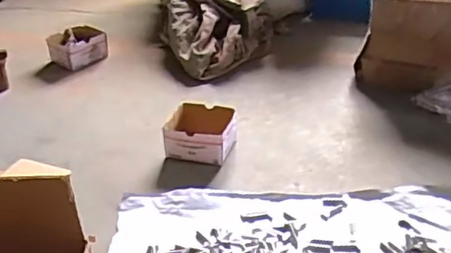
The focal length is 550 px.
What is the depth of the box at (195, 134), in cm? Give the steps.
Edge pixels: (162, 133), (236, 133)
Real size ≈ 18.2 cm
Apparent size = 236 − 162 = 74 px
Depth = focal length × real size / apparent size = 550 × 18.2 / 74 = 135.3 cm
